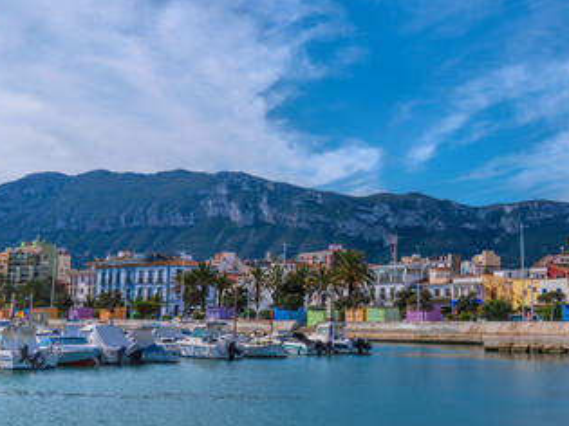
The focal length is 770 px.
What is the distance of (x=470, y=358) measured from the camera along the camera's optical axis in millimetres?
50790

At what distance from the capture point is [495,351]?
56839 millimetres

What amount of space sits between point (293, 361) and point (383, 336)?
2832 cm

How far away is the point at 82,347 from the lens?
47813mm

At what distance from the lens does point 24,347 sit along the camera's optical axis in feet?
150

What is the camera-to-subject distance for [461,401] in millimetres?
29608

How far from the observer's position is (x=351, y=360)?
51549mm

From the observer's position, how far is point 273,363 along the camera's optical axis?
1964 inches

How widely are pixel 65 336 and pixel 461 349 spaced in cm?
3009

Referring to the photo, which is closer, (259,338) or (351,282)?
(259,338)

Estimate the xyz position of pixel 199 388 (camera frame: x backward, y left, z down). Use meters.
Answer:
(-35.90, 3.68, 7.96)

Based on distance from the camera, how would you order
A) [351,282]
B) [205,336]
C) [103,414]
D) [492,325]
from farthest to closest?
1. [351,282]
2. [492,325]
3. [205,336]
4. [103,414]

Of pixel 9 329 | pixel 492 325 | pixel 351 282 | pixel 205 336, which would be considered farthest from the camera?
pixel 351 282

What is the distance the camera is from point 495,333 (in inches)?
2524

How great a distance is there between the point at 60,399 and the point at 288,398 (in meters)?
8.97

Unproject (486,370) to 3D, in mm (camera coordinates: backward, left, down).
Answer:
(-40993, -11100, 8748)

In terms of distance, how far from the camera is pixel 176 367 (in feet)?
157

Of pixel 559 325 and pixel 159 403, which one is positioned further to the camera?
pixel 559 325

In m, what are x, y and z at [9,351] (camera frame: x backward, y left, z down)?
(-45.75, 14.76, 7.63)

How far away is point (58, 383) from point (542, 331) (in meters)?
36.7

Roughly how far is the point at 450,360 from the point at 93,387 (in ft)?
75.8

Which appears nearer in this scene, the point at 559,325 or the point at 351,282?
the point at 559,325

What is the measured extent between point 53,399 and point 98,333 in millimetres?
18068
